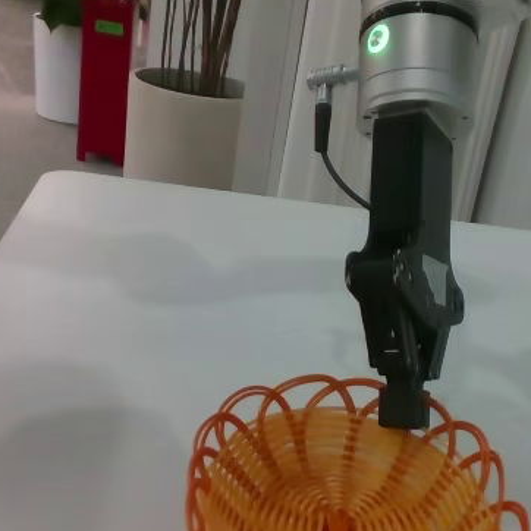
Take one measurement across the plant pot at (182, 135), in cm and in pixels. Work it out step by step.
True span ≈ 27.6 cm
Edge pixels: (128, 121), (236, 135)
Apparent span = sqrt((236 - 128)^2 + (135 - 121)^2) = 109 px
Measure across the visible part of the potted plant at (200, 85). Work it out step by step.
True span ≈ 27.9 cm
Edge pixels: (131, 80), (242, 88)
Apparent span = sqrt((242 - 131)^2 + (88 - 80)^2) = 111 px
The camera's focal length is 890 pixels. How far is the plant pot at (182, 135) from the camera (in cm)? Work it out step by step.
Distance = focal length * true span / apparent span = 890 * 27.6 / 109 = 225.4 cm
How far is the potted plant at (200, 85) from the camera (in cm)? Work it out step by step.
Distance = focal length * true span / apparent span = 890 * 27.9 / 111 = 223.7 cm
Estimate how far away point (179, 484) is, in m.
0.410
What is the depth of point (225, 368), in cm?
51.6
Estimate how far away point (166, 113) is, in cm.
212.3
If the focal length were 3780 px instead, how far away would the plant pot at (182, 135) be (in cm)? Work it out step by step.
Distance = focal length * true span / apparent span = 3780 * 27.6 / 109 = 957.1 cm
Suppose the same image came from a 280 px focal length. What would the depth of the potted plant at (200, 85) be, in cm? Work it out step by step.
Distance = focal length * true span / apparent span = 280 * 27.9 / 111 = 70.4 cm
